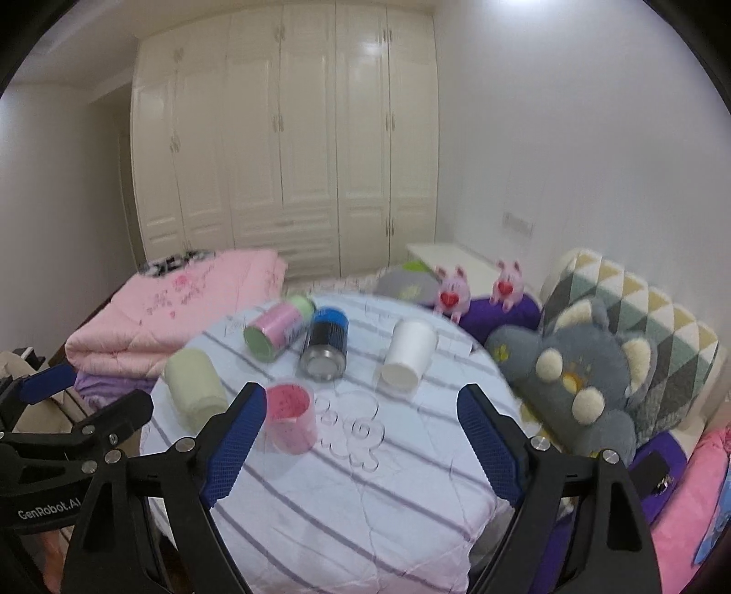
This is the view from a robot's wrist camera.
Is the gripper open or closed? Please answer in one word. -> Open
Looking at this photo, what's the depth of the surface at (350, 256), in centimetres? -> 216.4
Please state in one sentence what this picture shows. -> The picture shows a gripper facing a table with a striped cover, on which several cups, cans and other cylindrical objects stand in a bedroom.
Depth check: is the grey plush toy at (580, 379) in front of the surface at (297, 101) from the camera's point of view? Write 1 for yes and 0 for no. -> 1
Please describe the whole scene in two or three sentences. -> A black gripper with blue pads is positioned before a table covered in white striped fabric, which holds a pink cup and several other cylindrical items. A grey plush toy and a patterned cushion are on the right, while folded pink bedding lies on the left. Tall white cupboards stand against the wall in the background.
